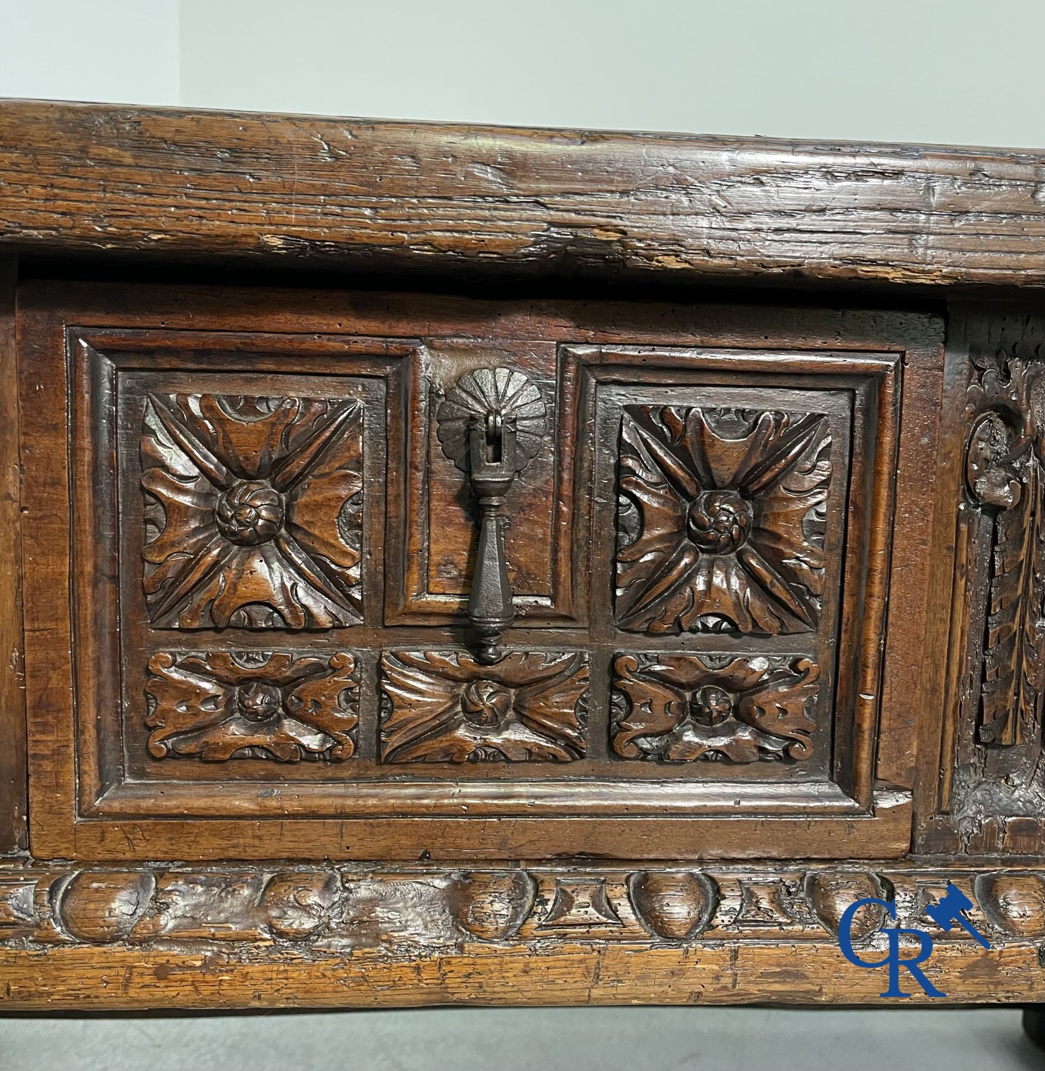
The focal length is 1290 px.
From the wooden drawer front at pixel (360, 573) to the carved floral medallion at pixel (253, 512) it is 2.1 in.
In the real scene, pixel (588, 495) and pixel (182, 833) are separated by 9.4 in, point to point.
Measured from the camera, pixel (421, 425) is 22.5 in away.
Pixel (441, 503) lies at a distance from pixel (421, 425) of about 1.4 in.
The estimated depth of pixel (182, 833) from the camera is 22.8 in.
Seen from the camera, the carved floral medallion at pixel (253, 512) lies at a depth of 22.3 in.
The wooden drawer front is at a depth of 22.8 in.
